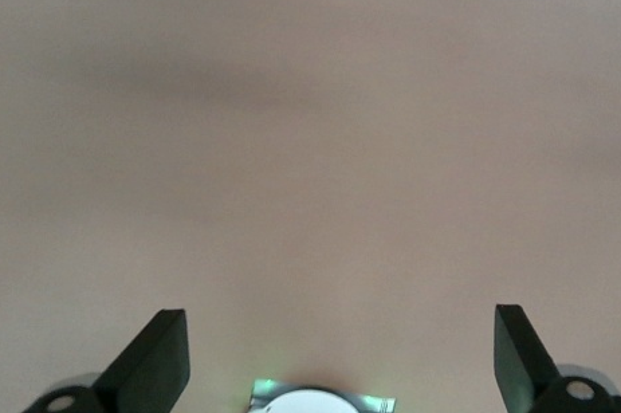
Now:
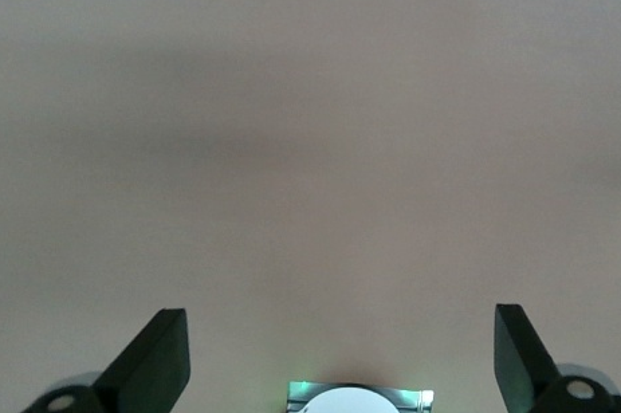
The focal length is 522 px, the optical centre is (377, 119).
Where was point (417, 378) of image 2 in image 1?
[382, 385]
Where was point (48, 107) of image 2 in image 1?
[21, 94]
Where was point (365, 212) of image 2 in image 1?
[343, 226]
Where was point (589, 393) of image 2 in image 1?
on the gripper
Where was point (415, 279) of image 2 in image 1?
[388, 293]
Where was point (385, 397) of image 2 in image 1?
[348, 401]
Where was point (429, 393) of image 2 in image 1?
[392, 400]
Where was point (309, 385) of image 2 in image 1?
[273, 384]
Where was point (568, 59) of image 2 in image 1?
[565, 94]
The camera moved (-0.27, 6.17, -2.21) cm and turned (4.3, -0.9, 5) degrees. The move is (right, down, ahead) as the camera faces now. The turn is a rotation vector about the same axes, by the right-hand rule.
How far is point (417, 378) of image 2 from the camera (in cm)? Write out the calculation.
In image 1: (382, 385)
Lens distortion: small
Without the rotation = (382, 385) rotated by (-4.3, 0.9, -5) degrees = (417, 435)
Parallax in y = 435 - 378 = 57 px
Pixels from centre = 435 - 119 = 316 px
Depth = (focal length * move down - pixels from centre * move ahead) / parallax = (522 * 6.17 - 316 * (-2.21)) / 57 = (3220.74 - (-698.36)) / 57 = 3919.1 / 57 = 68.8 cm
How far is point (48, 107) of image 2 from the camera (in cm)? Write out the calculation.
In image 1: (21, 94)
Lens distortion: small
Without the rotation = (21, 94) rotated by (-4.3, 0.9, -5) degrees = (33, 164)
Parallax in y = 164 - 107 = 57 px
Pixels from centre = 164 - 119 = 45 px
Depth = (focal length * move down - pixels from centre * move ahead) / parallax = (522 * 6.17 - 45 * (-2.21)) / 57 = (3220.74 - (-99.45)) / 57 = 3320.19 / 57 = 58.2 cm
